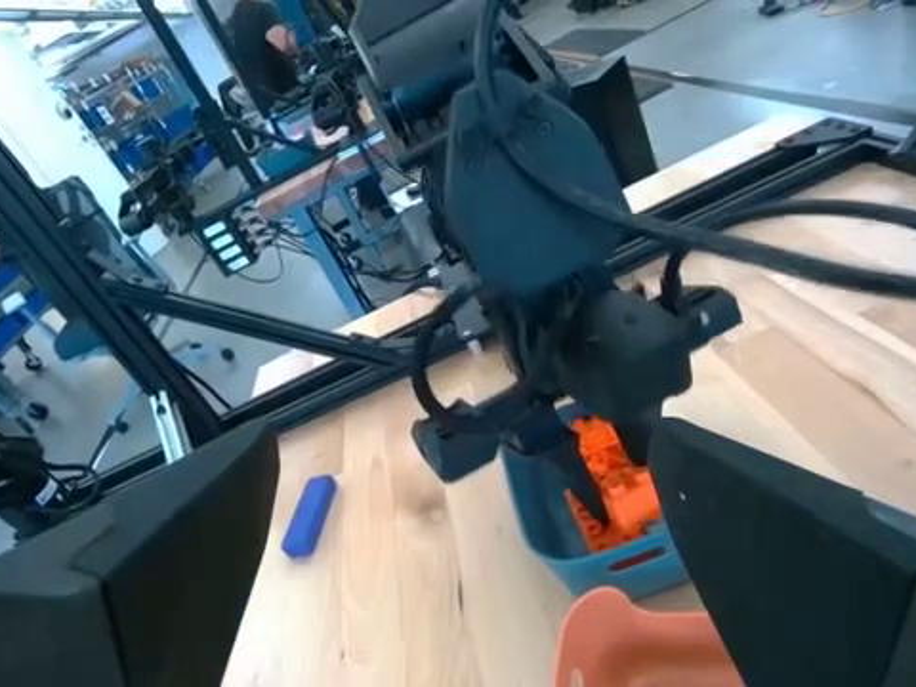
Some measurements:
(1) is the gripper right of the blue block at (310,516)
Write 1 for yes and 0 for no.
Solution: 1
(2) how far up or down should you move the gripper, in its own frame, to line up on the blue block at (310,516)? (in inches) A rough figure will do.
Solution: The gripper's vertical error to the blue block at (310,516), expressed in its own frame, is 11 in down.
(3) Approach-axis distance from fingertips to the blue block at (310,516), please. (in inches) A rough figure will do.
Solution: The approach depth from the fingertips to the blue block at (310,516) is about 13 in.
